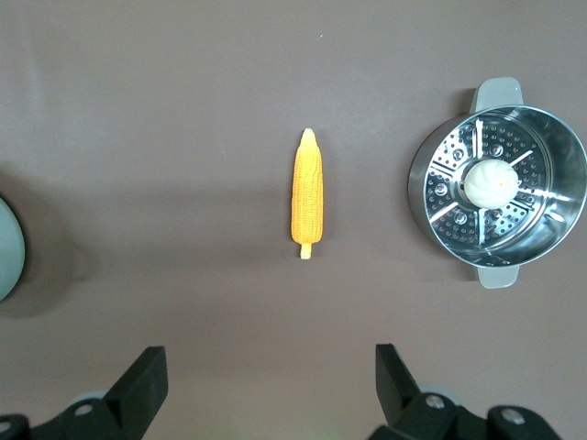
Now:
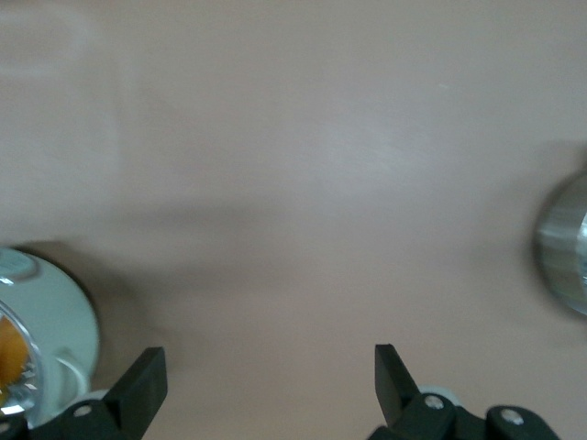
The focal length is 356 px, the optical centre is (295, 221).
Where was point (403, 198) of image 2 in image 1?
[285, 139]
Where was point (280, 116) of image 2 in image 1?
[175, 62]
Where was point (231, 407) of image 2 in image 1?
[141, 315]
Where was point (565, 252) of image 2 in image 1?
[422, 191]
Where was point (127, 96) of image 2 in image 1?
[43, 41]
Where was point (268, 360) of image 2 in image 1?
[170, 277]
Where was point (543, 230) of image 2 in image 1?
[410, 172]
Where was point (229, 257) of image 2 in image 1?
[135, 186]
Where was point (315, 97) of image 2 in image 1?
[206, 45]
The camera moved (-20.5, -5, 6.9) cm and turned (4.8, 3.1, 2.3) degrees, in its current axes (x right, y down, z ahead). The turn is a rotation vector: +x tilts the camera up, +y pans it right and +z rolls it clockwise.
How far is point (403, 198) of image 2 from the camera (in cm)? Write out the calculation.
Match in image 1: (285, 139)
Lens distortion: small
Corrected for the turn = (285, 139) rotated by (-4.8, -3.1, -2.3) degrees = (263, 171)
Parallax in x = 263 − 403 = -140 px
Pixels from centre = 263 − 295 = -32 px
Depth = (focal length × move right − pixels from centre × move ahead) / parallax = (356 × (-20.5) − (-32) × 6.9) / (-140) = (-7298 − (-220.8)) / (-140) = -7077.2 / (-140) = 50.6 cm
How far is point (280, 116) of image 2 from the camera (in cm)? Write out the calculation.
Match in image 1: (175, 62)
Lens distortion: small
Corrected for the turn = (175, 62) rotated by (-4.8, -3.1, -2.3) degrees = (152, 99)
Parallax in x = 152 − 280 = -128 px
Pixels from centre = 152 − 295 = -143 px
Depth = (focal length × move right − pixels from centre × move ahead) / parallax = (356 × (-20.5) − (-143) × 6.9) / (-128) = (-7298 − (-986.7)) / (-128) = -6311.3 / (-128) = 49.3 cm
